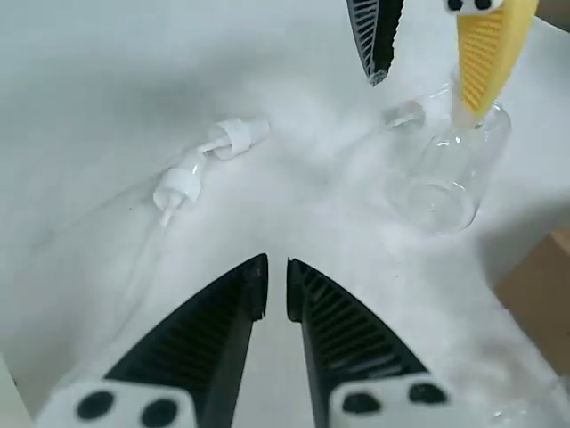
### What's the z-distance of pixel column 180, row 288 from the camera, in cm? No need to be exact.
21 cm.

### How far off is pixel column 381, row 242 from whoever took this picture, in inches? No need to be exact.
9 in.

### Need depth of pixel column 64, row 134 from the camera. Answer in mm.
269 mm.

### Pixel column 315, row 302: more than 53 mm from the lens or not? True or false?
True.

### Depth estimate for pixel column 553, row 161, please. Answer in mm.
294 mm.

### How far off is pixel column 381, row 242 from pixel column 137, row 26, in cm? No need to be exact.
29 cm.

